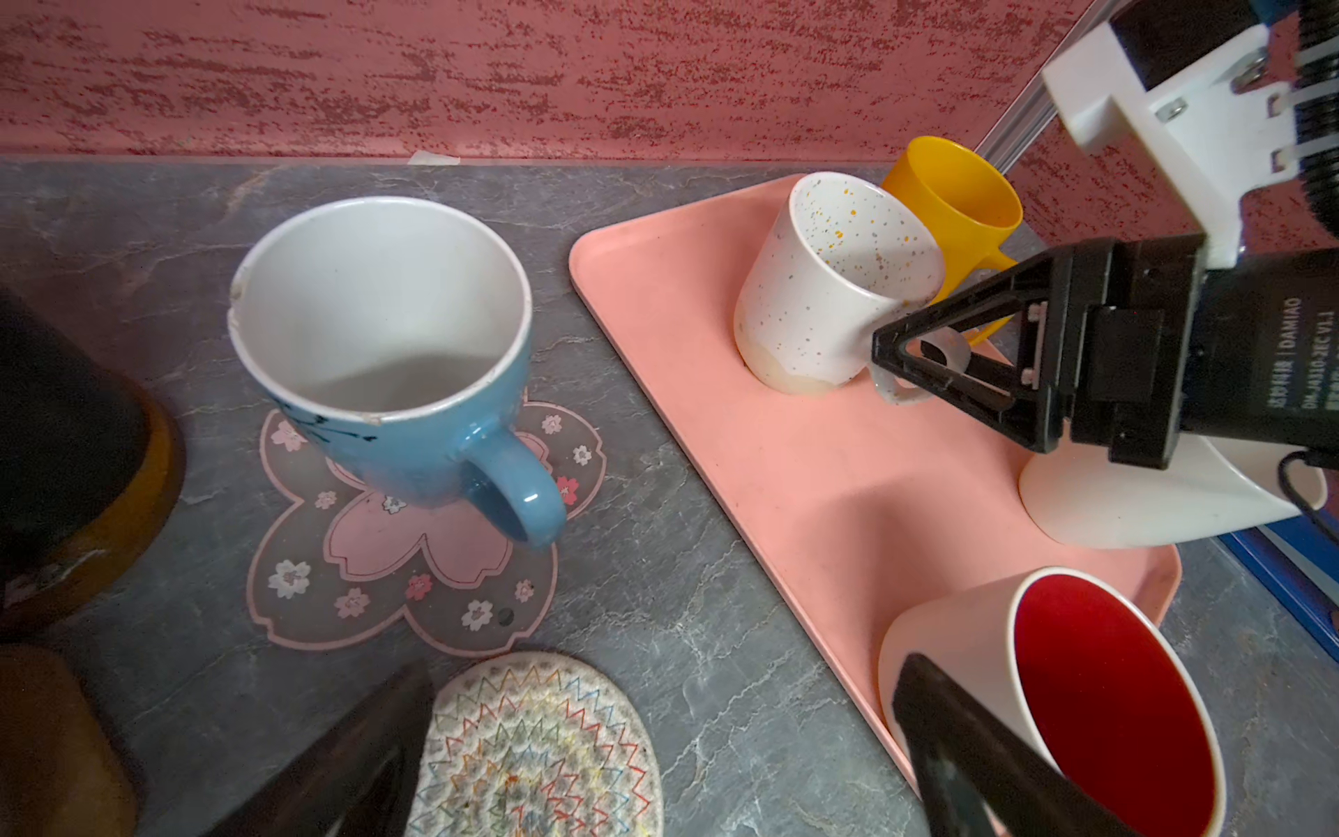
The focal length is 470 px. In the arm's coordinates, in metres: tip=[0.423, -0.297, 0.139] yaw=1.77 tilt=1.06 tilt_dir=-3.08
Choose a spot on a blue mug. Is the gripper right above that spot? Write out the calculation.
Blue mug: at (385, 347)
Spot straight below the gripper: (589, 716)
Error right in the picture ≈ -0.098 m
Error up in the picture ≈ 0.118 m
Picture right, in the arm's axes = (cos(yaw), sin(yaw)) = (cos(1.77), sin(1.77)) = (-0.198, 0.980)
Picture up, in the arm's axes = (-sin(yaw), cos(yaw)) = (-0.980, -0.198)
Move = error right · picture right + error up · picture up = -0.098 · (-0.198, 0.980) + 0.118 · (-0.980, -0.198) = (-0.096, -0.119) m
Goal = tip + move = (0.423, -0.297) + (-0.096, -0.119) = (0.327, -0.416) m
Length of the move = √((-0.096)² + (-0.119)²) = 0.153 m
Lined up (within 0.02 m)? 0.153 ≥ 0.02, so no
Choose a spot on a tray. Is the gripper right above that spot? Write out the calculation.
Tray: at (723, 406)
Spot straight below the gripper: (589, 716)
Error right in the picture ≈ 0.069 m
Error up in the picture ≈ 0.151 m
Picture right, in the arm's axes = (cos(yaw), sin(yaw)) = (cos(1.77), sin(1.77)) = (-0.198, 0.980)
Picture up, in the arm's axes = (-sin(yaw), cos(yaw)) = (-0.980, -0.198)
Move = error right · picture right + error up · picture up = 0.069 · (-0.198, 0.980) + 0.151 · (-0.980, -0.198) = (-0.162, 0.038) m
Goal = tip + move = (0.423, -0.297) + (-0.162, 0.038) = (0.261, -0.259) m
Length of the move = √((-0.162)² + 0.038²) = 0.166 m
Lined up (within 0.02 m)? 0.166 ≥ 0.02, so no
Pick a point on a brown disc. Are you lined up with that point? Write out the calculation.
Brown disc: at (162, 486)
Spot straight below the gripper: (589, 716)
Error right in the picture ≈ -0.178 m
Error up in the picture ≈ 0.074 m
Picture right, in the arm's axes = (cos(yaw), sin(yaw)) = (cos(1.77), sin(1.77)) = (-0.198, 0.980)
Picture up, in the arm's axes = (-sin(yaw), cos(yaw)) = (-0.980, -0.198)
Move = error right · picture right + error up · picture up = -0.178 · (-0.198, 0.980) + 0.074 · (-0.980, -0.198) = (-0.037, -0.189) m
Goal = tip + move = (0.423, -0.297) + (-0.037, -0.189) = (0.386, -0.486) m
Length of the move = √((-0.037)² + (-0.189)²) = 0.193 m
Lined up (within 0.02 m)? 0.193 ≥ 0.02, so no
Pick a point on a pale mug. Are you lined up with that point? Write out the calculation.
Pale mug: at (1131, 500)
Spot straight below the gripper: (589, 716)
Error right in the picture ≈ 0.274 m
Error up in the picture ≈ 0.091 m
Picture right, in the arm's axes = (cos(yaw), sin(yaw)) = (cos(1.77), sin(1.77)) = (-0.198, 0.980)
Picture up, in the arm's axes = (-sin(yaw), cos(yaw)) = (-0.980, -0.198)
Move = error right · picture right + error up · picture up = 0.274 · (-0.198, 0.980) + 0.091 · (-0.980, -0.198) = (-0.143, 0.251) m
Goal = tip + move = (0.423, -0.297) + (-0.143, 0.251) = (0.280, -0.046) m
Length of the move = √((-0.143)² + 0.251²) = 0.289 m
Lined up (within 0.02 m)? 0.289 ≥ 0.02, so no
